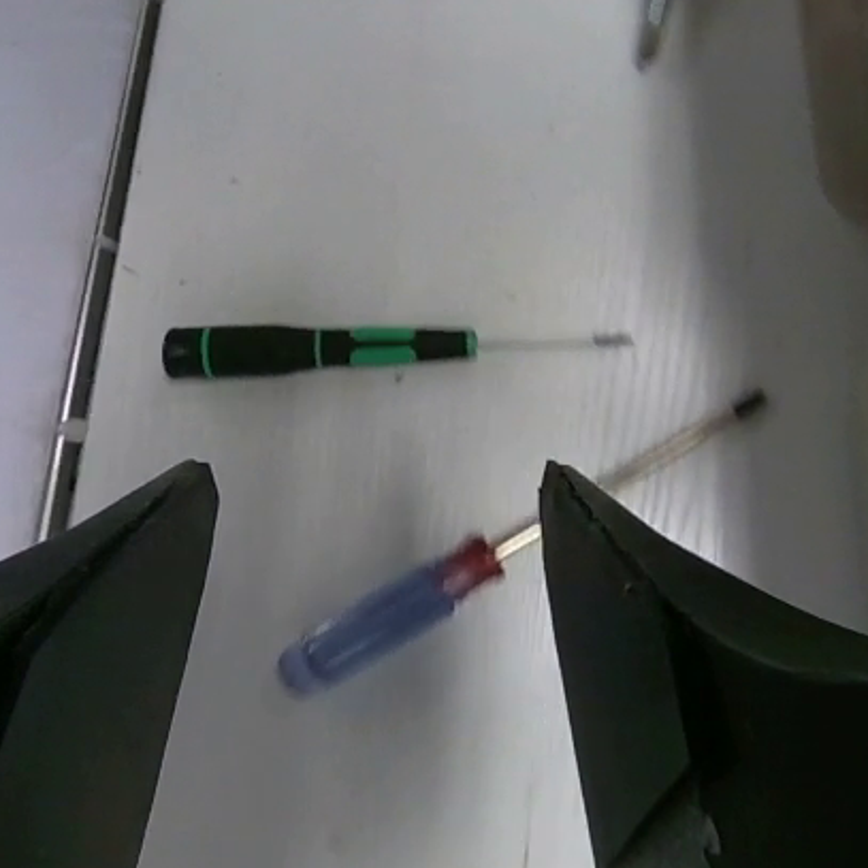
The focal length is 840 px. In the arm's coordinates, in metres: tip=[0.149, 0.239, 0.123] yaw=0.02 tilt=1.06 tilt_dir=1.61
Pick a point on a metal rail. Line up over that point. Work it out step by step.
Metal rail: at (114, 231)
Going straight down, the gripper lands at: (399, 509)
Offset right in the picture ~ -0.099 m
Offset up in the picture ~ 0.093 m
Picture right, in the arm's axes = (cos(yaw), sin(yaw)) = (cos(0.02), sin(0.02)) = (1.000, 0.020)
Picture up, in the arm's axes = (-sin(yaw), cos(yaw)) = (-0.020, 1.000)
Move = offset right * picture right + offset up * picture up = -0.099 * (1.000, 0.020) + 0.093 * (-0.020, 1.000) = (-0.101, 0.091) m
Target = tip + move = (0.149, 0.239) + (-0.101, 0.091) = (0.048, 0.330) m
Length of the move = sqrt((-0.101)**2 + 0.091**2) = 0.136 m
Lined up before moving (within 0.02 m)? 0.136 >= 0.02, so no
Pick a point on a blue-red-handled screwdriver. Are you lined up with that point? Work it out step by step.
Blue-red-handled screwdriver: at (406, 606)
Going straight down, the gripper lands at: (399, 509)
Offset right in the picture ~ 0.002 m
Offset up in the picture ~ -0.029 m
Picture right, in the arm's axes = (cos(yaw), sin(yaw)) = (cos(0.02), sin(0.02)) = (1.000, 0.020)
Picture up, in the arm's axes = (-sin(yaw), cos(yaw)) = (-0.020, 1.000)
Move = offset right * picture right + offset up * picture up = 0.002 * (1.000, 0.020) + (-0.029) * (-0.020, 1.000) = (0.003, -0.029) m
Target = tip + move = (0.149, 0.239) + (0.003, -0.029) = (0.152, 0.210) m
Length of the move = sqrt(0.003**2 + (-0.029)**2) = 0.029 m
Lined up (within 0.02 m)? 0.029 >= 0.02, so no
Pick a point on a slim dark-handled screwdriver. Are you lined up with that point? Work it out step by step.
Slim dark-handled screwdriver: at (306, 350)
Going straight down, the gripper lands at: (399, 509)
Offset right in the picture ~ -0.030 m
Offset up in the picture ~ 0.049 m
Picture right, in the arm's axes = (cos(yaw), sin(yaw)) = (cos(0.02), sin(0.02)) = (1.000, 0.020)
Picture up, in the arm's axes = (-sin(yaw), cos(yaw)) = (-0.020, 1.000)
Move = offset right * picture right + offset up * picture up = -0.030 * (1.000, 0.020) + 0.049 * (-0.020, 1.000) = (-0.031, 0.048) m
Target = tip + move = (0.149, 0.239) + (-0.031, 0.048) = (0.118, 0.287) m
Length of the move = sqrt((-0.031)**2 + 0.048**2) = 0.057 m
Lined up (within 0.02 m)? 0.057 >= 0.02, so no
